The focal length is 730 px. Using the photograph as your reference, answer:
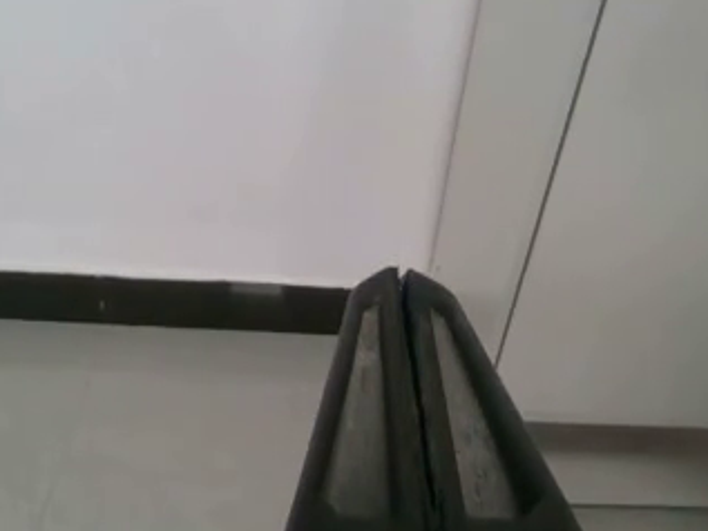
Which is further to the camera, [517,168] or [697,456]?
[697,456]

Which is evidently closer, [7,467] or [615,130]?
[615,130]

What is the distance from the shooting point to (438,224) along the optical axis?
756 mm

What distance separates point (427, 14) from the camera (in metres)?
0.66

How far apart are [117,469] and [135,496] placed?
35mm

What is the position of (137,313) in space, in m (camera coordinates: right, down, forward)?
(-0.240, 0.053, 0.796)

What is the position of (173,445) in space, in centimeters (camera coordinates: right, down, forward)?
(-17.8, 17.6, 69.5)

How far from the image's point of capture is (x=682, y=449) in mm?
751

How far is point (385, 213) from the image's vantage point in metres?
0.77

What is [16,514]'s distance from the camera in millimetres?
619

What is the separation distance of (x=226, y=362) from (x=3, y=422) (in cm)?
22.8

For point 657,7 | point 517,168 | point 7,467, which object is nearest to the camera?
point 657,7

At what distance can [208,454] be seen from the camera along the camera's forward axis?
69.1 cm

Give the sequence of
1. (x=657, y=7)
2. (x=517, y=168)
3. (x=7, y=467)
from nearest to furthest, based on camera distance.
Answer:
1. (x=657, y=7)
2. (x=517, y=168)
3. (x=7, y=467)

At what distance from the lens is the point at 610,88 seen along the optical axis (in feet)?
1.44

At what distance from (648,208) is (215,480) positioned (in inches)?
17.50

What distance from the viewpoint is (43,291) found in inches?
30.38

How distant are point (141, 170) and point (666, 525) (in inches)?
24.59

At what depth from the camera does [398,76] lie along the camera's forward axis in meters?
0.69

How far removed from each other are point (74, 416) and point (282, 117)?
35.8 centimetres

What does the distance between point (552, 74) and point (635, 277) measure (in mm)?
164

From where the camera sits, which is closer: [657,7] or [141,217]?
[657,7]

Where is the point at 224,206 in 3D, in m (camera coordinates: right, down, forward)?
(-0.133, -0.059, 0.746)
